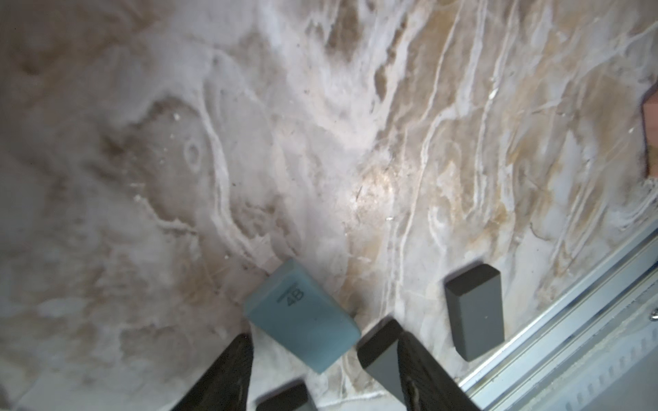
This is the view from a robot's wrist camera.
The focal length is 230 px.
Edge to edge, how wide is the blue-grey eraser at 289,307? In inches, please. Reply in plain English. Roughly 1.0 in.
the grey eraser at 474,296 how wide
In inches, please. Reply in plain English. My estimate is 1.0 in.
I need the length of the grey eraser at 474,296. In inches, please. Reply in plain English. Somewhere around 1.8 in.
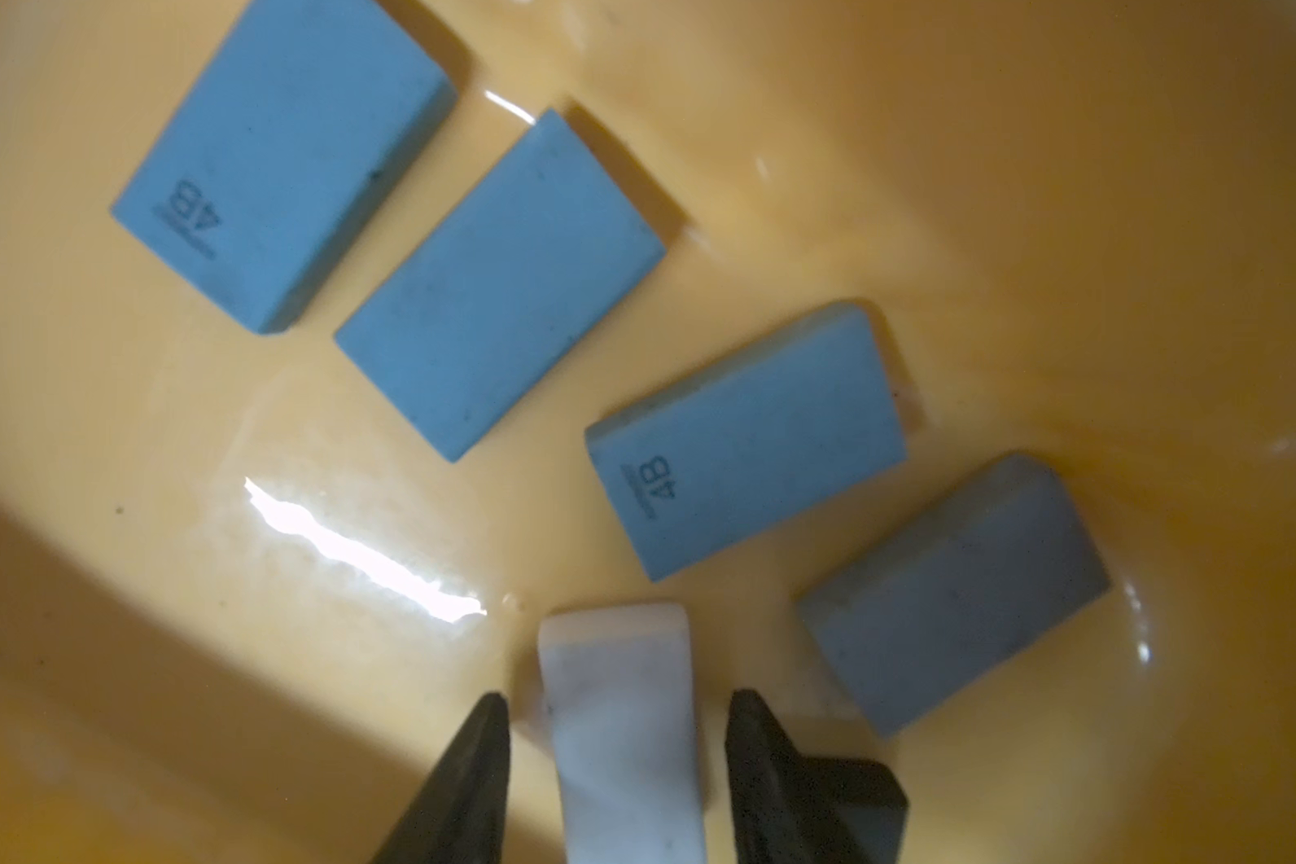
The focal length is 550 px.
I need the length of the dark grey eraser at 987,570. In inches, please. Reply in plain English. Somewhere around 1.7 in.
